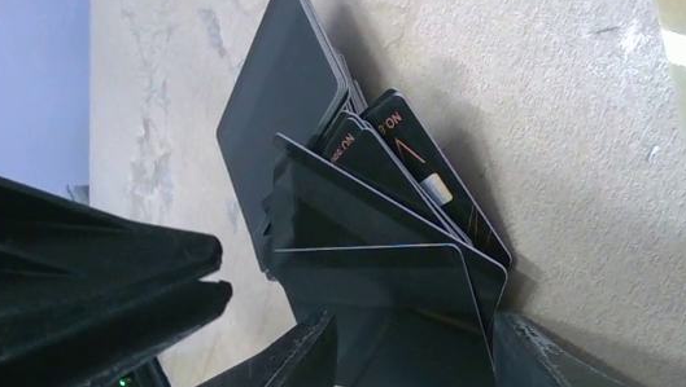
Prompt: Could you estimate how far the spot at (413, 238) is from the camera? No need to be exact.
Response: It's 15 cm away.

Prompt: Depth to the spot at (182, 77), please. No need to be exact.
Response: 35 cm or so.

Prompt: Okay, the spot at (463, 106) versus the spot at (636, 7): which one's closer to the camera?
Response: The spot at (636, 7) sits closer.

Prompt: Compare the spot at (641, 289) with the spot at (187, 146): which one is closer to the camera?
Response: That would be the spot at (641, 289).

